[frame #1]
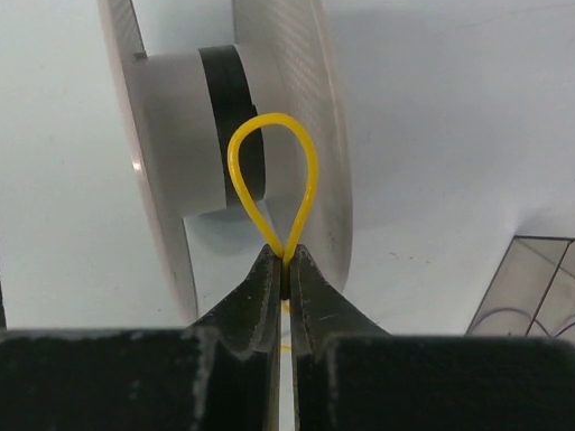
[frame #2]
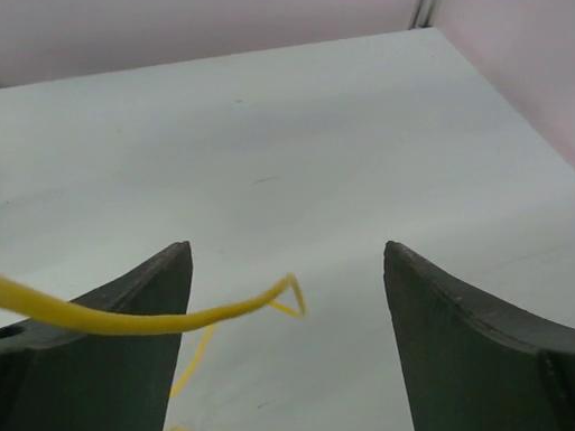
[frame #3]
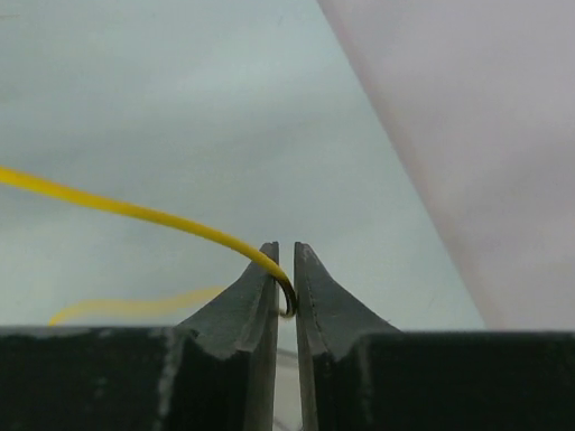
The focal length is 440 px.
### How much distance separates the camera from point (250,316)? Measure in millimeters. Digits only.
90

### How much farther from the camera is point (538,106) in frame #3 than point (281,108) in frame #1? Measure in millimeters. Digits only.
238

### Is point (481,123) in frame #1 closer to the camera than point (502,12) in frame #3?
Yes

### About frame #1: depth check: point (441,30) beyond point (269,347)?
Yes

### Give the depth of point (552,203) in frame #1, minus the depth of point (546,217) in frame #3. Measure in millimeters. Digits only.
-77

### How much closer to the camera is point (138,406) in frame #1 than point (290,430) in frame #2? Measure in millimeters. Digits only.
318

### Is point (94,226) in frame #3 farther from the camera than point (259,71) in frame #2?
No

